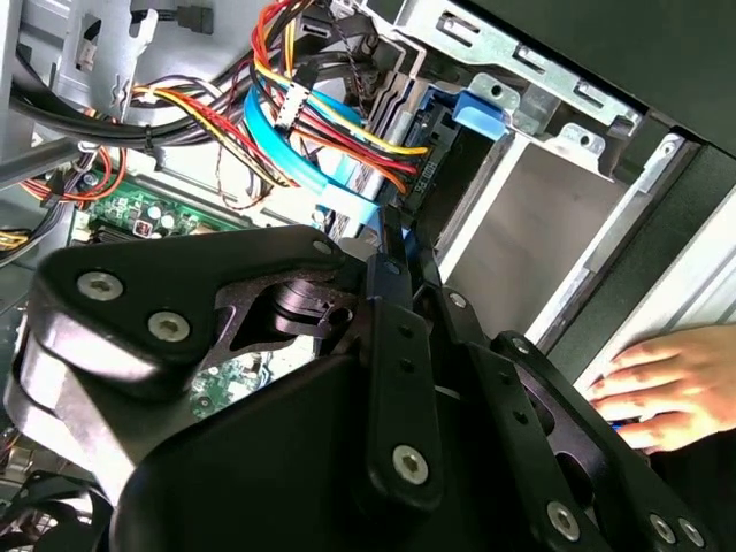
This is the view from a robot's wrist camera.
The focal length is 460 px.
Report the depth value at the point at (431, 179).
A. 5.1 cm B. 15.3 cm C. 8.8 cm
B.
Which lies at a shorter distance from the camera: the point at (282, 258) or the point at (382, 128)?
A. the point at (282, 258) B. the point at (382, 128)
A.
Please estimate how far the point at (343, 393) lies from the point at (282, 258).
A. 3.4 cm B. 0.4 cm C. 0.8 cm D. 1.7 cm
A.
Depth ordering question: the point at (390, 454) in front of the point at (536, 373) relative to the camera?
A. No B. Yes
B.
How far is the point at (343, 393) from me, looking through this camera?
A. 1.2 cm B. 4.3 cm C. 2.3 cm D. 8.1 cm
D.
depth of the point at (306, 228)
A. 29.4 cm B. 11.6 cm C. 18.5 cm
B.
